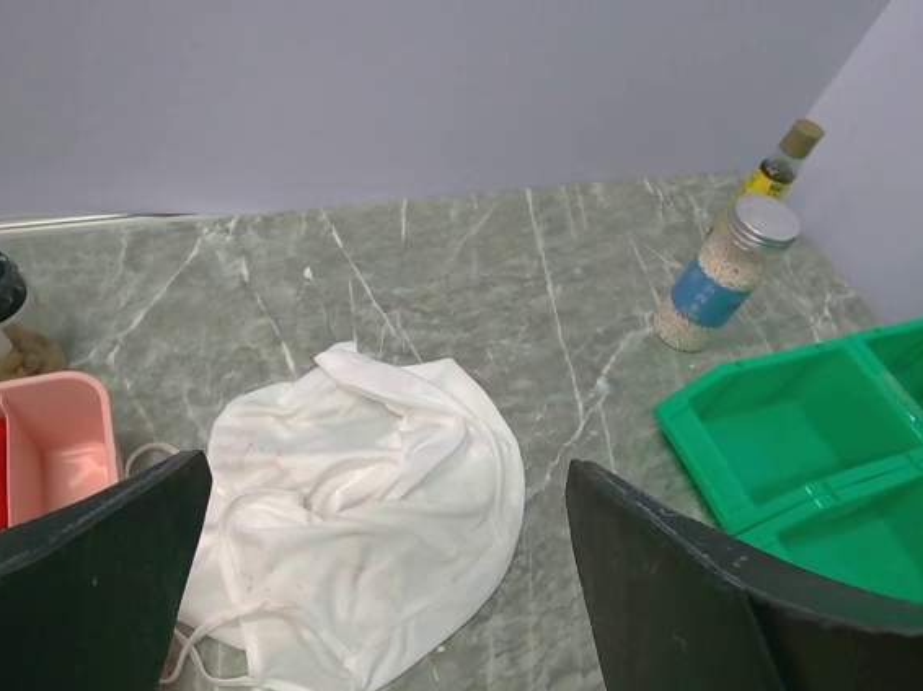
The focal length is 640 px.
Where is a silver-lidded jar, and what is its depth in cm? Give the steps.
Position in the image: (760, 227)
Opposite edges: (665, 342), (780, 202)
Size in pixels = √((780 - 665)² + (342 - 202)²) = 181 px
Physical size ≈ 15.6 cm
Depth = focal length · physical size / size in pixels = 640 · 15.6 / 181 = 55.2 cm
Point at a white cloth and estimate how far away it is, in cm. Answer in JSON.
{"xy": [366, 509], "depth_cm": 45.7}
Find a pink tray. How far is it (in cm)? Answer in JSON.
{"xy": [64, 460], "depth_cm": 46.7}
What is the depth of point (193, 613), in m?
0.410
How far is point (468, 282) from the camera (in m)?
0.633
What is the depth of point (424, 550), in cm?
45.6
